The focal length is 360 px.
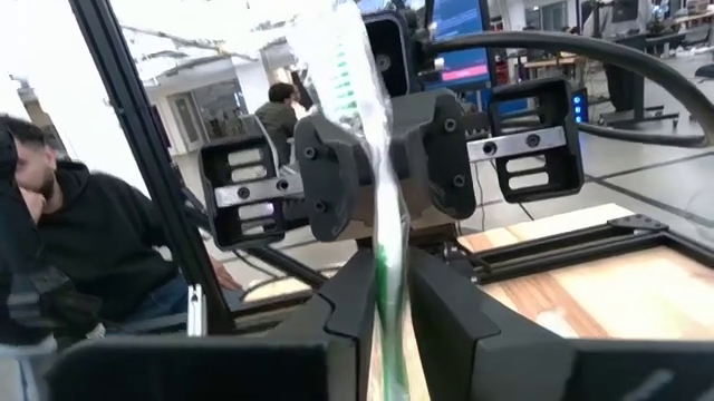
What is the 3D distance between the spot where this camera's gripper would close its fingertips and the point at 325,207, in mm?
60

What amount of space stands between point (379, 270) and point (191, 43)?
5458 mm

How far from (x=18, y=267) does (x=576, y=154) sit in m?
0.732

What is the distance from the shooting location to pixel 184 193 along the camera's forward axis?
1.695 feet

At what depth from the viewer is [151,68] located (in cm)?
469.2

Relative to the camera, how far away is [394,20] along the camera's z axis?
0.595 ft

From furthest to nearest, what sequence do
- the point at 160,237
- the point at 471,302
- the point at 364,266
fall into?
the point at 160,237 > the point at 364,266 > the point at 471,302

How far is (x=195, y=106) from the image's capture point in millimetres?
4896

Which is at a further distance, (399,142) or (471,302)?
(399,142)

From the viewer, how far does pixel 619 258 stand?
0.563 metres

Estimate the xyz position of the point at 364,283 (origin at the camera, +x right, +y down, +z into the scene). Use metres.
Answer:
(0.002, 0.018, 0.080)

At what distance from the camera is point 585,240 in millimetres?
612

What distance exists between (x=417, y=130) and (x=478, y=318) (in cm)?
7.2

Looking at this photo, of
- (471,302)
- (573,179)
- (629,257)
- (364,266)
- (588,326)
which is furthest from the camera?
(629,257)

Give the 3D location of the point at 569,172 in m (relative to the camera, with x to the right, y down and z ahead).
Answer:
(0.102, -0.014, 0.172)

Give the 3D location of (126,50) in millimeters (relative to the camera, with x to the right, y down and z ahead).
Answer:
(-298, -196, 464)

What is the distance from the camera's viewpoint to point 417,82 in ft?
0.636

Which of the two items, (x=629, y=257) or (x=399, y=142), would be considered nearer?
(x=399, y=142)

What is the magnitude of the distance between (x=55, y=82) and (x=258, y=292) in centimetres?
390.7

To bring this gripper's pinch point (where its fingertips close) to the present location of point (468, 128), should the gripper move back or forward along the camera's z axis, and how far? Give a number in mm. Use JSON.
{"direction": "forward", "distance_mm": 65}

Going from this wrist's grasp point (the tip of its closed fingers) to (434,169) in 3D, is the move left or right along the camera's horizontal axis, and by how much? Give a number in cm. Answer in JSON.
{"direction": "right", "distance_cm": 2.4}

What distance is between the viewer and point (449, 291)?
76 millimetres

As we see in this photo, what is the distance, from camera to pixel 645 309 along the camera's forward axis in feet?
1.500

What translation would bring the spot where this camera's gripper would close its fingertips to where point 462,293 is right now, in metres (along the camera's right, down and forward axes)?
(0.011, 0.000, -0.035)

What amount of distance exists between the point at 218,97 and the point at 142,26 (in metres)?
1.201

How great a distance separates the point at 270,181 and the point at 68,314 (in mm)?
616

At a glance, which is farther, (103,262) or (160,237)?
(160,237)
